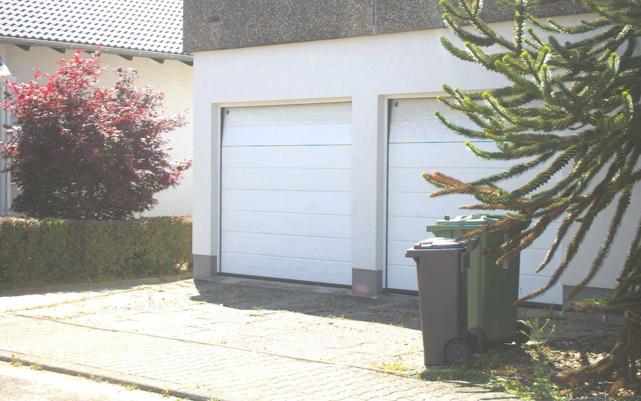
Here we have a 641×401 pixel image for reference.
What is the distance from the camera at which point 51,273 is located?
15.8m

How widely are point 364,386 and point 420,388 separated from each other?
41 centimetres

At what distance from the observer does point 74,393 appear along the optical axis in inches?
324

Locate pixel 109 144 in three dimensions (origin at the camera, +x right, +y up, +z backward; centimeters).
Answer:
(-310, 82, -1687)

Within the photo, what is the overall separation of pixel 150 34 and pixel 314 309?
414 inches

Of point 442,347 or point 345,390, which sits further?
point 442,347

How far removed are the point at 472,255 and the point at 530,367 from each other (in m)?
1.04

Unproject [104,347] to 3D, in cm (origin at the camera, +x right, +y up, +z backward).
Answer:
(-187, -126, -997)

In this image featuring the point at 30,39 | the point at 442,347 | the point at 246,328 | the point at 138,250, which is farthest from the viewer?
the point at 30,39

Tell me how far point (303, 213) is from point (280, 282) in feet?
2.88

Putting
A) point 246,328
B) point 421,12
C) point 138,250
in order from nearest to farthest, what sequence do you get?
point 246,328
point 421,12
point 138,250

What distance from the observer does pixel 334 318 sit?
11.3 m

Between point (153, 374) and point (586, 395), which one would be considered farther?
point (153, 374)

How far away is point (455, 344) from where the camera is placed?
8701 millimetres

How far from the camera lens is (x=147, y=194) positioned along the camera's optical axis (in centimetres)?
1761

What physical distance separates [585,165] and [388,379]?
270 cm

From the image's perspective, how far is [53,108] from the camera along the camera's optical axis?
1655 cm

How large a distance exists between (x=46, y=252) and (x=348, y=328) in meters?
5.99

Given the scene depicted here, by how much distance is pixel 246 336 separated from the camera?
10.4m

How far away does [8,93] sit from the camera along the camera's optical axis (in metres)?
18.8

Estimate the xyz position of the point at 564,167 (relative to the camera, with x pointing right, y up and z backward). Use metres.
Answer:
(1.91, 0.25, -9.00)

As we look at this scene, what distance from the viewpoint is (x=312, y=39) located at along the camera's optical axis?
13.1 meters

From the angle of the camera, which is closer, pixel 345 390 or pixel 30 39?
pixel 345 390
